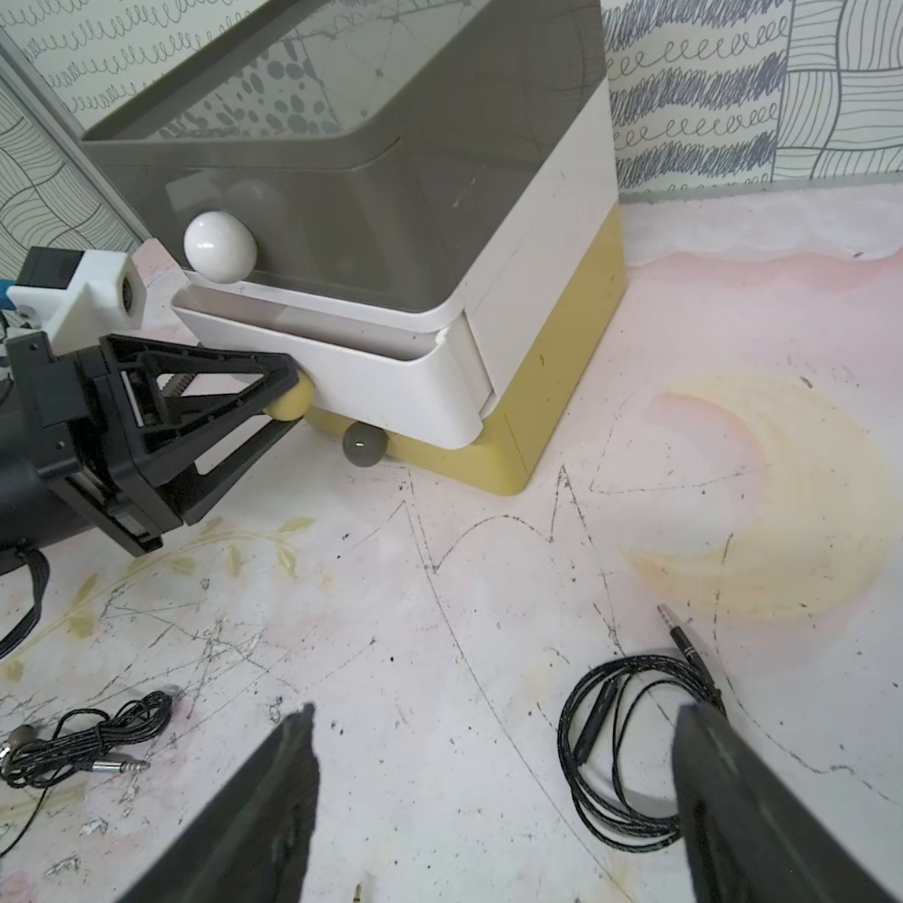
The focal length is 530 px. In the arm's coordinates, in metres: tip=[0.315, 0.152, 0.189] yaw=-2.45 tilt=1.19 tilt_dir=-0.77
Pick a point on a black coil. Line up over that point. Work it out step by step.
Black coil: at (568, 749)
Spot straight below the gripper: (600, 842)
Gap right in the picture ≈ -0.010 m
Gap up in the picture ≈ 0.033 m
Picture right, in the arm's axes = (cos(yaw), sin(yaw)) = (cos(-2.45), sin(-2.45)) = (-0.770, -0.638)
Picture up, in the arm's axes = (-sin(yaw), cos(yaw)) = (0.638, -0.770)
Move = gap right × picture right + gap up × picture up = -0.010 × (-0.770, -0.638) + 0.033 × (0.638, -0.770) = (0.029, -0.019) m
Goal = tip + move = (0.315, 0.152) + (0.029, -0.019) = (0.344, 0.133) m
Distance to move = √(0.029² + (-0.019)²) = 0.035 m
Lined up before moving (within 0.02 m)? 0.035 ≥ 0.02, so no
